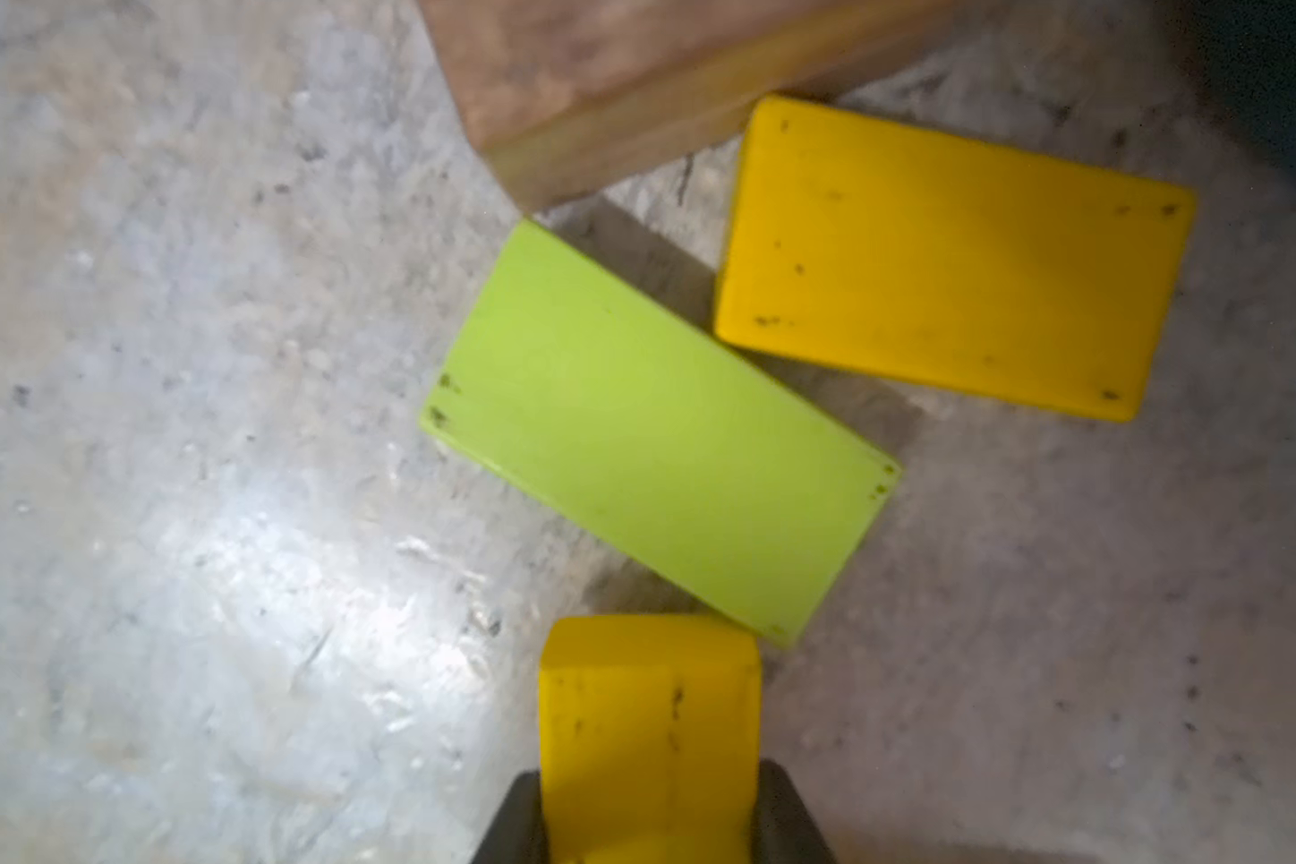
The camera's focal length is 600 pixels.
Query: After turning the image 90 degrees counterclockwise, is the flat yellow brick seen at (948, 257) above or below the lime-green brick seen at (660, 433)?
[A] below
[B] above
Result: B
Query: If this photo were rotated 180 degrees, which side would the flat yellow brick seen at (948, 257) be on, right or left?
[A] right
[B] left
Result: B
Query: If the gripper ignored the item closer to the image's top edge, which of the bare-wood block seen at (660, 49) or the yellow block seen at (646, 690) would it pick?
[A] the yellow block
[B] the bare-wood block
Result: A
Query: Ranking the objects by how close they appear to the image's bottom edge, closest first, does the bare-wood block seen at (660, 49) rank above the flat yellow brick seen at (948, 257)?
[A] no
[B] yes
Result: A
